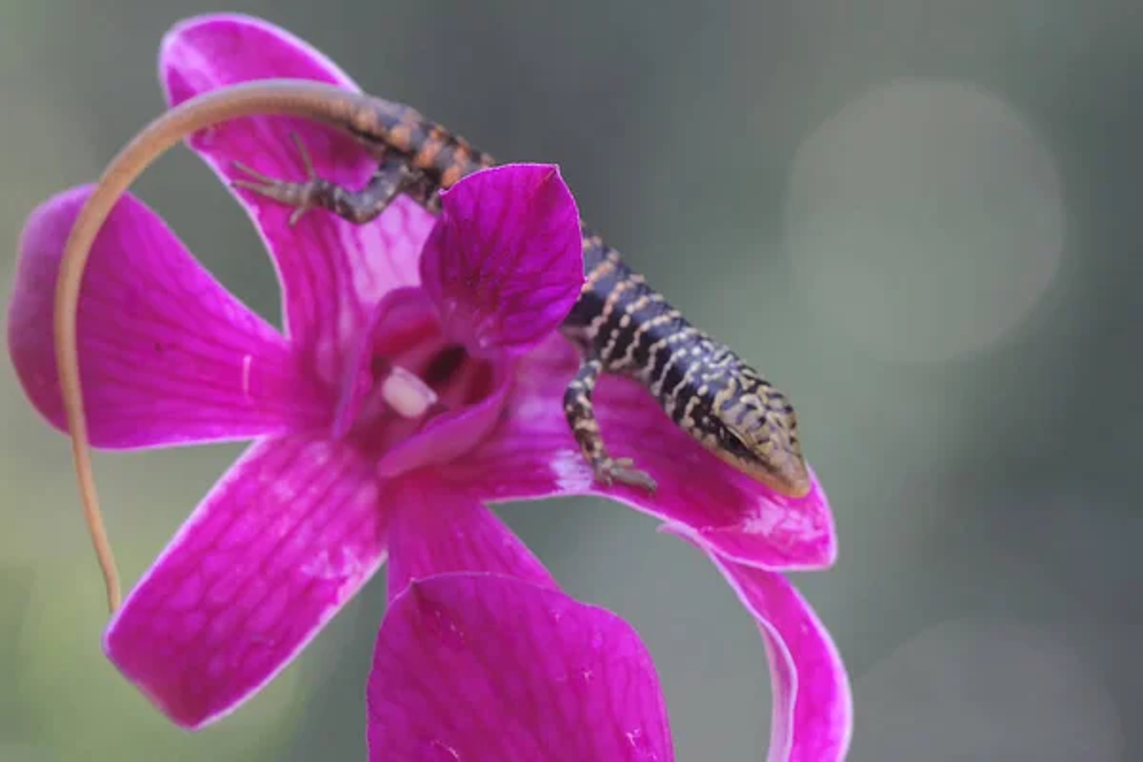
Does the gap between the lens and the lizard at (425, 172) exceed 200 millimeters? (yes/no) No
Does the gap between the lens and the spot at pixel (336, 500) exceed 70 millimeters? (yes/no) Yes
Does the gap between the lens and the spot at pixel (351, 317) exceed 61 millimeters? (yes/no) Yes
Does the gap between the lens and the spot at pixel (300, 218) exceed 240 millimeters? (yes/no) No
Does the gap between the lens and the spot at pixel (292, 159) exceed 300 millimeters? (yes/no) No
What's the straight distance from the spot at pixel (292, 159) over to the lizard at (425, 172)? About 0.5 inches
